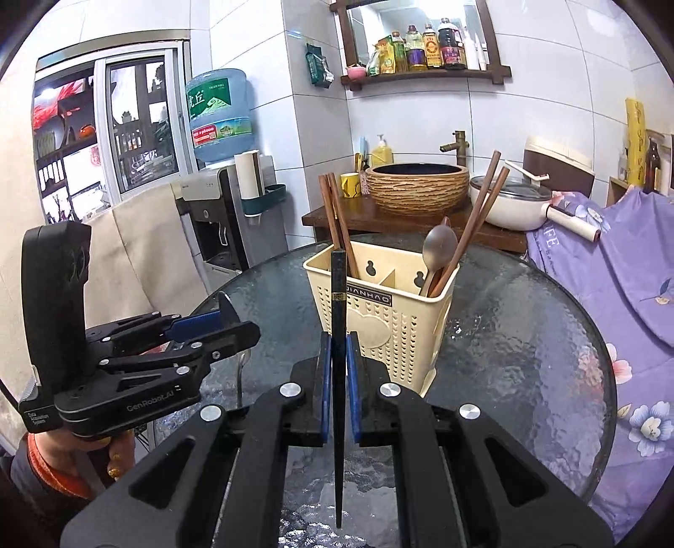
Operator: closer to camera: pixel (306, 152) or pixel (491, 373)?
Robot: pixel (491, 373)
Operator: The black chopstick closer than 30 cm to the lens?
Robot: yes
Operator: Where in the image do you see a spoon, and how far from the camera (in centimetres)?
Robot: (438, 249), 22.0 cm
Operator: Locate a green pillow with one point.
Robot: not in the image
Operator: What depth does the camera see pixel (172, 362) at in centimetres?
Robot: approx. 10.9 cm
